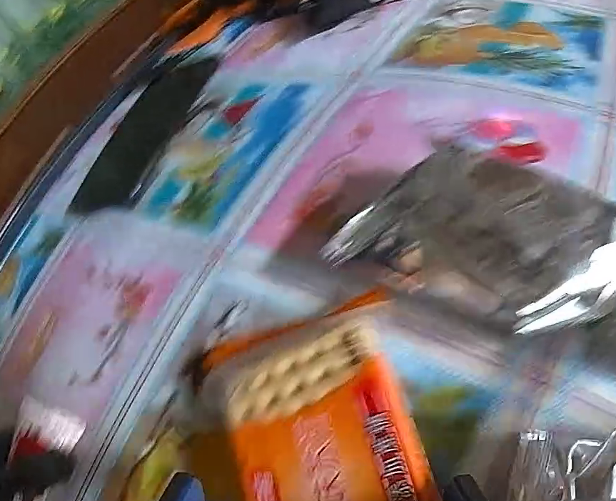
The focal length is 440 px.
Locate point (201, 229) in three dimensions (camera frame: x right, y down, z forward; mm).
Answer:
(-55, -13, 227)

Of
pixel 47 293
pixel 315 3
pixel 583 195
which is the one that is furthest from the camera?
pixel 315 3

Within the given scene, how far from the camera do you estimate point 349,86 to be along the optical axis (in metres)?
0.257

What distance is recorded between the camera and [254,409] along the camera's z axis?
5.27 inches

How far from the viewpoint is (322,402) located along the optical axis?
12.6 centimetres

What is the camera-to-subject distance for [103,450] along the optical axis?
17.1cm

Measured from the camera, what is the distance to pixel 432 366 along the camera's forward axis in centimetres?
14.0

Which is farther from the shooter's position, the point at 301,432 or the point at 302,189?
the point at 302,189

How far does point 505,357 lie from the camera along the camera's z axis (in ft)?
0.433

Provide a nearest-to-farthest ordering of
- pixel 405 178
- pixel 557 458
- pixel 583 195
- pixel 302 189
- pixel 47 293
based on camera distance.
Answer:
pixel 557 458
pixel 583 195
pixel 405 178
pixel 302 189
pixel 47 293

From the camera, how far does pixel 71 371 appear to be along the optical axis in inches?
8.25

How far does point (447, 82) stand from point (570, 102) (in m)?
0.069

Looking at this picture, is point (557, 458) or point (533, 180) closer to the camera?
point (557, 458)

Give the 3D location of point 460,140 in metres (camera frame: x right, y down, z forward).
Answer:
(0.070, -0.055, 0.197)

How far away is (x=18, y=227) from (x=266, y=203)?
0.877 ft

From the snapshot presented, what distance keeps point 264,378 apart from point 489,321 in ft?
0.261

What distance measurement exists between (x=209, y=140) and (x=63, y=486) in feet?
0.725

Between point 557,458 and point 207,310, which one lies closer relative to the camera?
point 557,458

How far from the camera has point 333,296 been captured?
0.172 meters

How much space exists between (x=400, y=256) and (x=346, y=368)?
0.138 ft

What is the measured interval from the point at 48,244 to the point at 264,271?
211 mm

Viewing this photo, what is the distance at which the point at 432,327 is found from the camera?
0.148 m

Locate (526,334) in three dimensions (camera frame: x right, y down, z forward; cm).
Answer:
(7.4, 2.5, 13.3)
